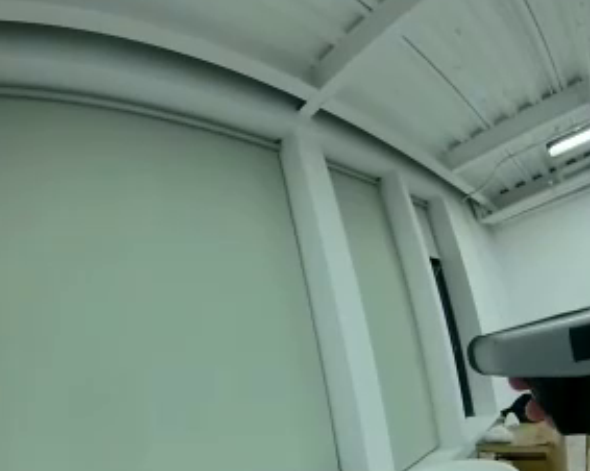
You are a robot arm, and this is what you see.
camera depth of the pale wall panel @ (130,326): 0.973 m
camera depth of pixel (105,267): 1.013 m
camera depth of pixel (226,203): 1.503 m
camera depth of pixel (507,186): 3.803 m
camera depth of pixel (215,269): 1.302 m
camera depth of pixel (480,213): 3.745 m
